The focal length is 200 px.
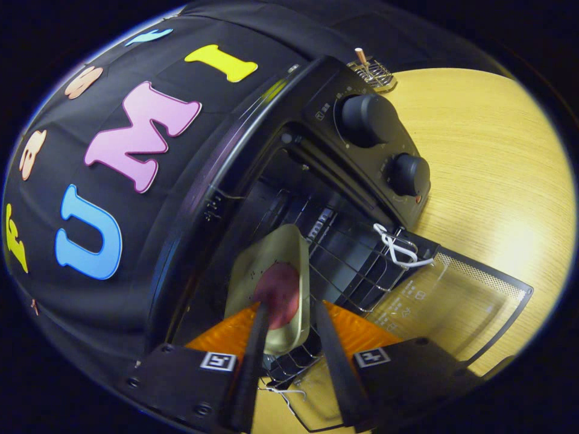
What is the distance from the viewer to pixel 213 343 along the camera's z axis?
0.075 m

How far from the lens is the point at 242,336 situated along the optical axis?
86mm

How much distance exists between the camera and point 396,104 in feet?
0.934

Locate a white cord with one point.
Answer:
(394, 247)

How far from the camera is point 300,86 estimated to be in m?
0.077

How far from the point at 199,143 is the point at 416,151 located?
0.591 meters

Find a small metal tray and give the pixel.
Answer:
[273,265]

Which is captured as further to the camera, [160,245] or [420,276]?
[160,245]

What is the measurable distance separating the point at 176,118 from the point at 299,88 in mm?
612

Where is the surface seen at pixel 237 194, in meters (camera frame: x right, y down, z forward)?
(-0.022, -0.011, 0.082)

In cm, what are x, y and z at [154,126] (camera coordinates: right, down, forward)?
(-42.0, -33.2, 44.9)

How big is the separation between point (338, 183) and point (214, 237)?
8.0 centimetres

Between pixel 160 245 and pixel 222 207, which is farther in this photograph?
pixel 160 245

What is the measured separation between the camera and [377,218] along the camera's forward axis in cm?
14.4

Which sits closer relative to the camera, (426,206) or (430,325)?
(430,325)

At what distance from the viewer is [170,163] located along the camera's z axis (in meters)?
0.507

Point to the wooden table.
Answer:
[487,181]

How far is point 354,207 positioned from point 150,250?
64.1 cm

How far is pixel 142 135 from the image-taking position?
0.437m

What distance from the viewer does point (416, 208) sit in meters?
0.162
